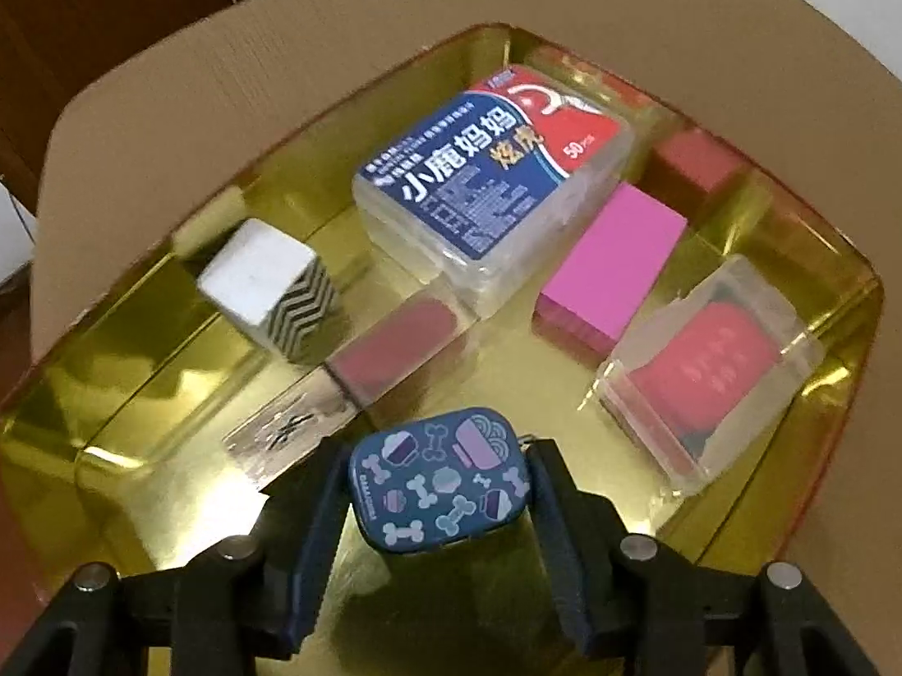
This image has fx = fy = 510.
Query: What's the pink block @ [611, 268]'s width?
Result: 2.9 centimeters
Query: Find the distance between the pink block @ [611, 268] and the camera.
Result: 16.4 centimeters
